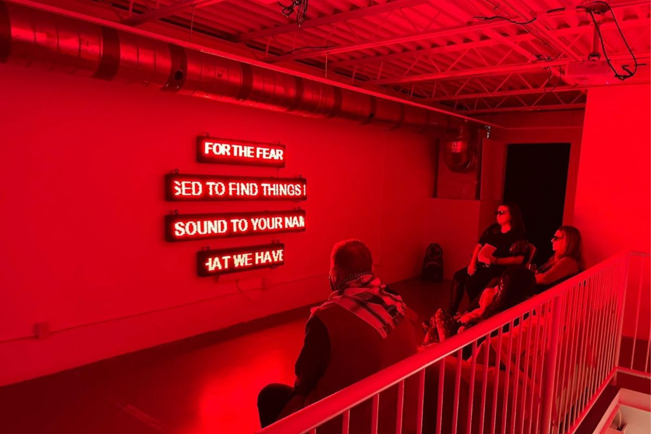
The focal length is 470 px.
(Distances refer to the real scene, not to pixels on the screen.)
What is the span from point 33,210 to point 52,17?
4.84 ft

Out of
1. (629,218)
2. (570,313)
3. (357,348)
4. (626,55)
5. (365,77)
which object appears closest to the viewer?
(357,348)

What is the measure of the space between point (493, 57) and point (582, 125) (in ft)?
10.1

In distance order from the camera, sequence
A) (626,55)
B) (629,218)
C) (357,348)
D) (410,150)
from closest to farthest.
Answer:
(357,348), (626,55), (629,218), (410,150)

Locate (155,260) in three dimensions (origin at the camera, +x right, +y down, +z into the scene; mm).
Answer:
(-1646, 418, 4594)

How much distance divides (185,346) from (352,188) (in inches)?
129

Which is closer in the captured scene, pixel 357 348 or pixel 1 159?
pixel 357 348

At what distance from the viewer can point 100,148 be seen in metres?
4.11

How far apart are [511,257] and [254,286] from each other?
2972mm

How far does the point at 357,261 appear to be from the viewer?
220cm

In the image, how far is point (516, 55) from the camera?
543cm

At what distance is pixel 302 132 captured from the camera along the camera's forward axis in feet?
19.5

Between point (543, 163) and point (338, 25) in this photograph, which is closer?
point (338, 25)

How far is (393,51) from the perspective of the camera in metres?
5.30

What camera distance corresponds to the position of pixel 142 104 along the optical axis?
4.38 meters

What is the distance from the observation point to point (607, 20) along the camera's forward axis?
4.07m

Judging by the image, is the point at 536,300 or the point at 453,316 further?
the point at 453,316

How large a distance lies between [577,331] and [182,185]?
351cm

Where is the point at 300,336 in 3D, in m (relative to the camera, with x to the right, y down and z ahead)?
(-0.27, 1.27, 5.05)

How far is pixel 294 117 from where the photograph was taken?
580 centimetres

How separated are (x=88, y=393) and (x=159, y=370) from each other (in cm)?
58

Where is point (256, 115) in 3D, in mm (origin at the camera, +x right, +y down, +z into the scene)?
(-779, -1145, 5344)

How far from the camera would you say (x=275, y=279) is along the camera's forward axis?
18.9 ft
